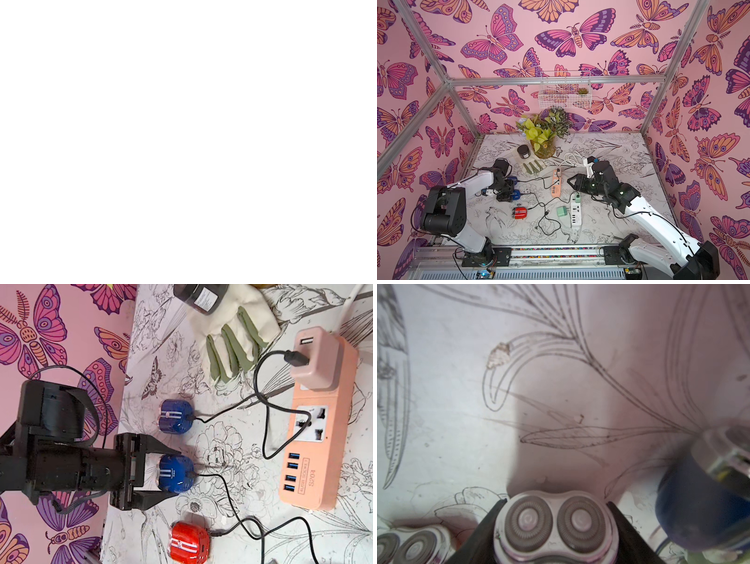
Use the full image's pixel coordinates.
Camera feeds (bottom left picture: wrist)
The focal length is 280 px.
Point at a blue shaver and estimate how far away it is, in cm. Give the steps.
Position in the image: (175, 473)
Endpoints: (158, 473), (195, 475)
Apparent size = sqrt((195 - 158)^2 + (475 - 473)^2) = 37 px
Actual size: about 6.1 cm
Depth = focal length * actual size / apparent size = 280 * 6.1 / 37 = 46.2 cm
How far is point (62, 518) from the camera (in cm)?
70.3
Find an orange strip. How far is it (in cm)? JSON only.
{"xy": [316, 441], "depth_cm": 27.3}
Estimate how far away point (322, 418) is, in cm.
27.2
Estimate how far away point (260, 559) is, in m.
0.340
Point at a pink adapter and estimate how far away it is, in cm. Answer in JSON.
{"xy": [315, 360], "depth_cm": 23.3}
